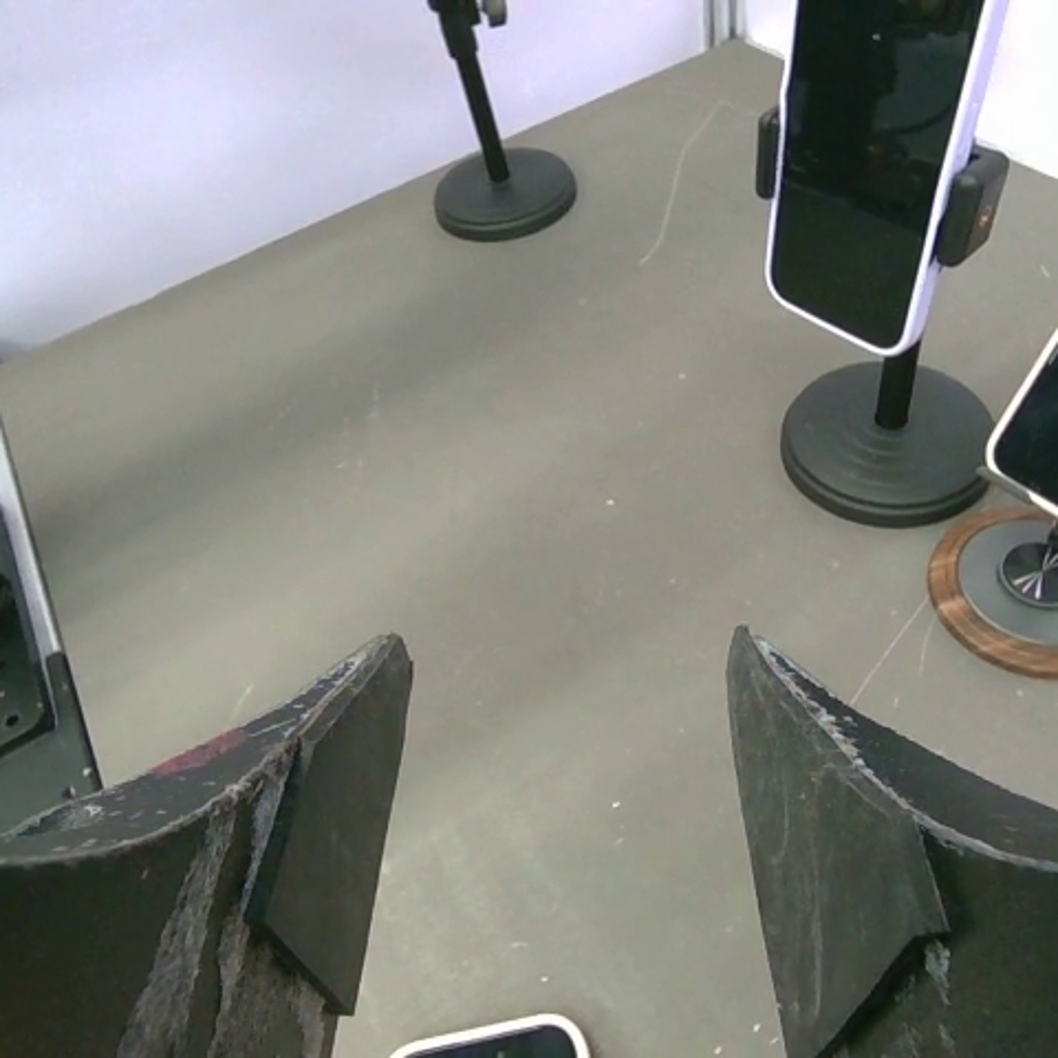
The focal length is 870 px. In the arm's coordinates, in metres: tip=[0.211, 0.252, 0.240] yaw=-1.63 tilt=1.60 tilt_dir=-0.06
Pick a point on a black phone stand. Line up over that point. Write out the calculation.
Black phone stand: pixel (882, 441)
Going straight down, the gripper lands at: (646, 993)
Error right in the picture ~ 0.136 m
Error up in the picture ~ 0.251 m
Picture right, in the arm's axes = (cos(yaw), sin(yaw)) = (cos(-1.63), sin(-1.63)) = (-0.059, -0.998)
Picture up, in the arm's axes = (-sin(yaw), cos(yaw)) = (0.998, -0.059)
Move = error right * picture right + error up * picture up = 0.136 * (-0.059, -0.998) + 0.251 * (0.998, -0.059) = (0.242, -0.151) m
Goal = tip + move = (0.211, 0.252) + (0.242, -0.151) = (0.453, 0.101) m
Distance to move = sqrt(0.242**2 + (-0.151)**2) = 0.285 m
Lined up to begin with (within 0.02 m)? 0.285 >= 0.02, so no
